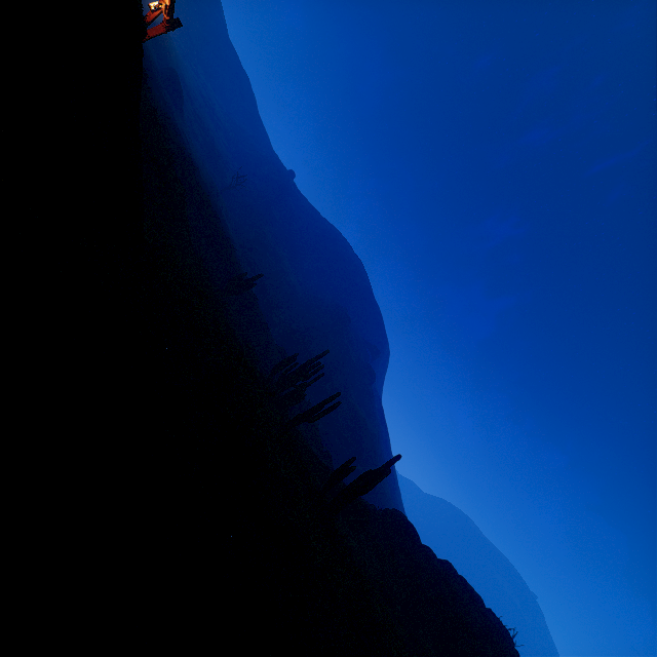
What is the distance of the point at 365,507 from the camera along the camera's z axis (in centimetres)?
2067

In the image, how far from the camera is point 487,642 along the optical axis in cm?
1866

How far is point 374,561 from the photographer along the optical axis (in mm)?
19297

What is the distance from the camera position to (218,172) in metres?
68.2

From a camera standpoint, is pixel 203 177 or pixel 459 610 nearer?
pixel 459 610

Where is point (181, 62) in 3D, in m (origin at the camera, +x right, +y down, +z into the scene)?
(-31.31, -56.61, 69.81)

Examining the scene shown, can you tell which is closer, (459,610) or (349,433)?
(459,610)

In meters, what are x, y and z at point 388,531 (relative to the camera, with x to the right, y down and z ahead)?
(4.24, 14.32, 23.20)

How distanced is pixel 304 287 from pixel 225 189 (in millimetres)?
26997

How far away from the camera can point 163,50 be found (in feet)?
174

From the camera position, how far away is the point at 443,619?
1742 cm

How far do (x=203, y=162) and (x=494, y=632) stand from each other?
74072 mm

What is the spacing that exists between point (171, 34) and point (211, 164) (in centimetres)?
3640

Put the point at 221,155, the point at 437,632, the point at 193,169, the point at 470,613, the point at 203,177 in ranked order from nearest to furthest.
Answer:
the point at 437,632, the point at 470,613, the point at 193,169, the point at 203,177, the point at 221,155

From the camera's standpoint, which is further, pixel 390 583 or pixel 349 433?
pixel 349 433

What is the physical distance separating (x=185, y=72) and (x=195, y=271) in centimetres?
7559

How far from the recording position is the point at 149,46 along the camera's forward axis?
47.8 m

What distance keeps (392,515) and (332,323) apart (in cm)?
4906

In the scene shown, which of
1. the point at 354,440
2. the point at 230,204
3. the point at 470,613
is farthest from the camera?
the point at 230,204

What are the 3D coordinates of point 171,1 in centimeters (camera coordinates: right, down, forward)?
(-510, -1065, 1070)

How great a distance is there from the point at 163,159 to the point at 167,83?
148ft

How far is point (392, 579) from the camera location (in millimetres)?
19438

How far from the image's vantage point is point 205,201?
3375 cm
